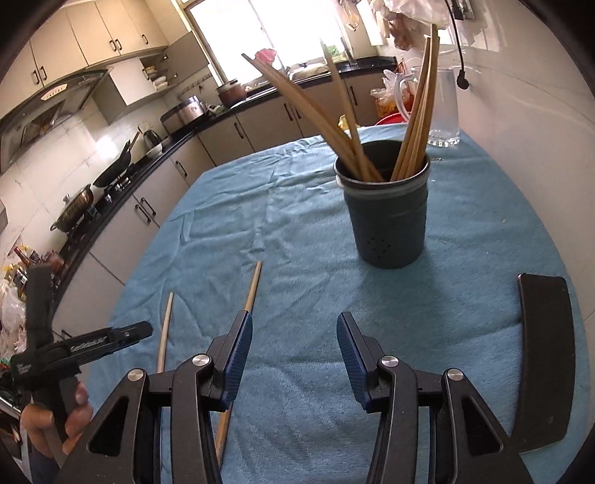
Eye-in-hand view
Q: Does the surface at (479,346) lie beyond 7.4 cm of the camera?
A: yep
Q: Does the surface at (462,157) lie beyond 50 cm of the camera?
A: nope
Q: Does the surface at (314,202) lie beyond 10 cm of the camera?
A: yep
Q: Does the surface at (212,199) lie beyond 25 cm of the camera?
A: yep
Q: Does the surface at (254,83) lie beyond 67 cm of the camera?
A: yep
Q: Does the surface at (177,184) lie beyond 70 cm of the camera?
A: yep
